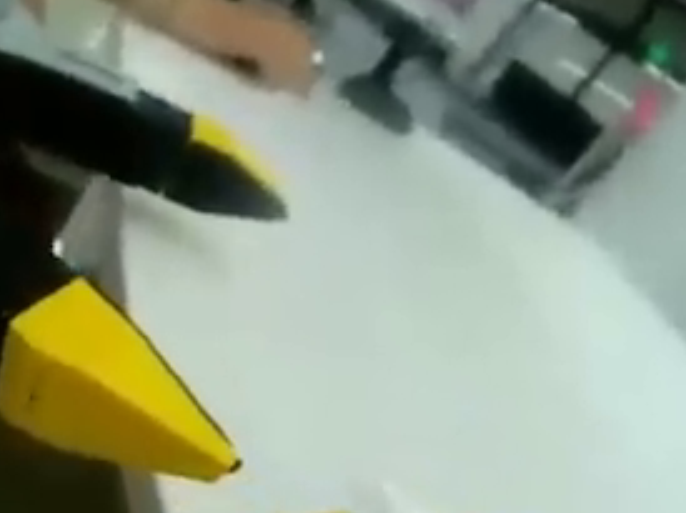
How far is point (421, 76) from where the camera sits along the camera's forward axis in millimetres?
2248

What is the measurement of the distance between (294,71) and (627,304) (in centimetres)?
64.3

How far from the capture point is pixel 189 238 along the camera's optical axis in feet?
0.653

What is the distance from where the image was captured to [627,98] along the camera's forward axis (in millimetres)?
3193

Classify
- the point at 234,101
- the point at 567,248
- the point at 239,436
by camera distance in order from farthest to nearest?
the point at 567,248, the point at 234,101, the point at 239,436

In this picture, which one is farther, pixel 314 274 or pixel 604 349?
pixel 604 349

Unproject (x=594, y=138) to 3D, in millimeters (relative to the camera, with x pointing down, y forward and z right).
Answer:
(-672, 2687, 1392)

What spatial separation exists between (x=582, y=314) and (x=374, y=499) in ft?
1.393

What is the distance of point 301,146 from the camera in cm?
35.7

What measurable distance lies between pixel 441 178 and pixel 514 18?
13.197 ft

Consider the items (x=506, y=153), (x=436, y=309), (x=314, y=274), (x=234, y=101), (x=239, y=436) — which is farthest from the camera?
(x=506, y=153)

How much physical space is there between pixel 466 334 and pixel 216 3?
30.8 cm

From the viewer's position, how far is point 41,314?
0.085 m

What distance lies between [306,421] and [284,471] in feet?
0.077

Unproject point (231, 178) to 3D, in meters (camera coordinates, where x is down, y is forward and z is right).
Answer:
(-0.027, 0.181, -0.039)

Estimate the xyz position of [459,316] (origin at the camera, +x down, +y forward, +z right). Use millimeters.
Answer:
(35, 303, 68)

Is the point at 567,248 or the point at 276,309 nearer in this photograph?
the point at 276,309

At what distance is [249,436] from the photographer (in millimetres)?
144

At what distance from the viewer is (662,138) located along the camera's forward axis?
8.127ft

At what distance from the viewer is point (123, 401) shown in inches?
3.35

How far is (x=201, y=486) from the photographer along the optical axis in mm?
122

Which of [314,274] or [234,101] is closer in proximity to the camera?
[314,274]

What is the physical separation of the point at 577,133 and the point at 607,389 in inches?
108.85
